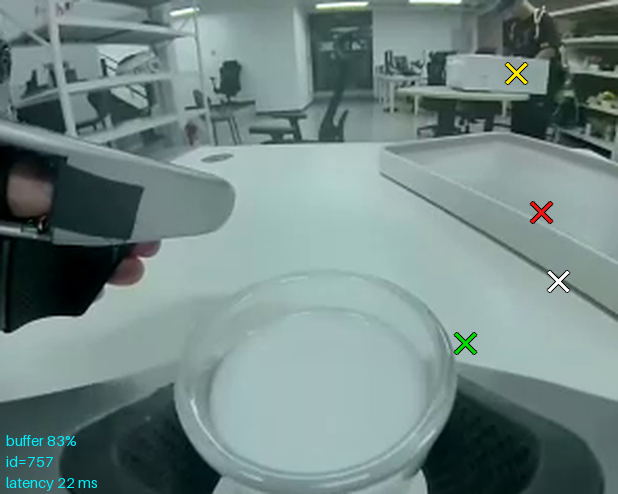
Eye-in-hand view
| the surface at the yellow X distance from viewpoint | 171.5 cm |
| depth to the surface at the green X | 16.4 cm |
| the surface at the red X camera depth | 29.0 cm |
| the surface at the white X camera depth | 18.9 cm |
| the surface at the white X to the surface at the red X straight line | 13.9 cm |
